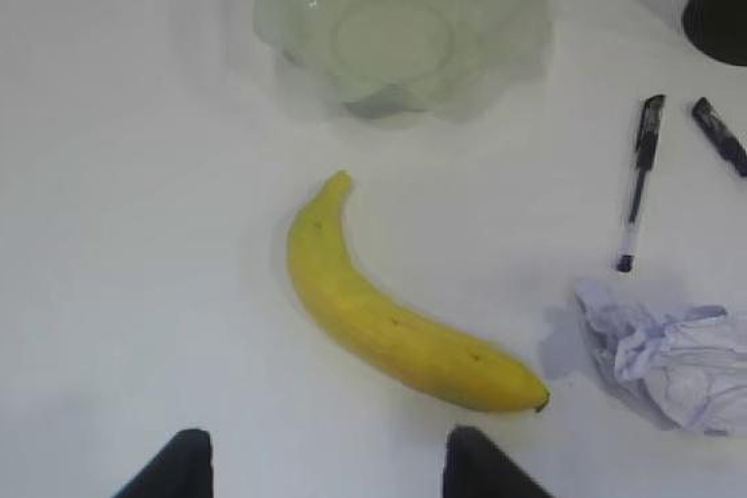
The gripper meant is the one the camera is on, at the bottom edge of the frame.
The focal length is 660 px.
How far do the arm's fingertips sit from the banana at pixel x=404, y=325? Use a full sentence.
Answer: Right now, the banana at pixel x=404, y=325 is 26.0 cm from the gripper tips.
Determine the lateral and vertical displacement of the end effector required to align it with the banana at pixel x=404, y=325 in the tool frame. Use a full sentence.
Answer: The sideways and vertical offset from the gripper's axis to the banana at pixel x=404, y=325 is 4.5 cm to the right and 7.5 cm down.
